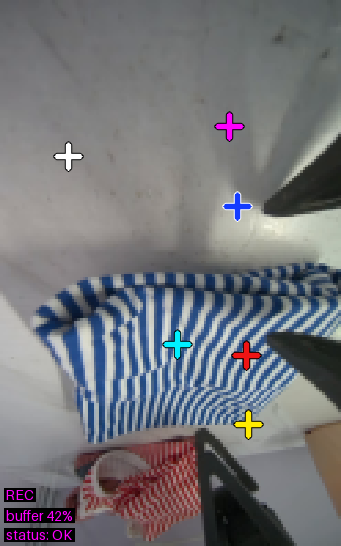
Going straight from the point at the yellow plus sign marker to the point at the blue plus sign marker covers 40.8 cm.
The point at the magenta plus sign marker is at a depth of 7.9 cm.
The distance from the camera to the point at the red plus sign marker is 13.0 cm.
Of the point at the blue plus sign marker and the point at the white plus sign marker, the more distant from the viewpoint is the point at the blue plus sign marker.
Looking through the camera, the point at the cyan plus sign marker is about 12.0 cm away.
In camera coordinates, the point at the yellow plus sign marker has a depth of 34.8 cm.
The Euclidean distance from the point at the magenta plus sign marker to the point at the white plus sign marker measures 6.3 cm.
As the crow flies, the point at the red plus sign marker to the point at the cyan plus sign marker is 4.7 cm.
